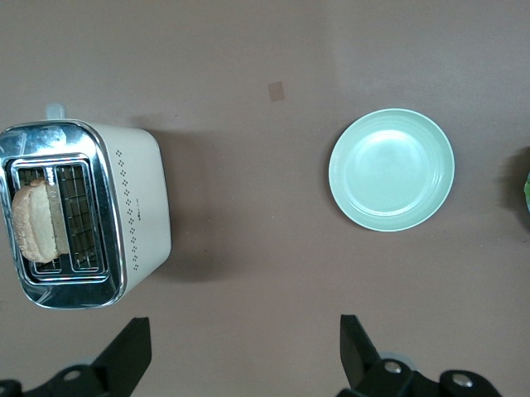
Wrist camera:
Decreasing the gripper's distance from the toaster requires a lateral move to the left.
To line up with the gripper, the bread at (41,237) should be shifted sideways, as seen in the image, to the right.
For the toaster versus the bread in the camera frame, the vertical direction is up.
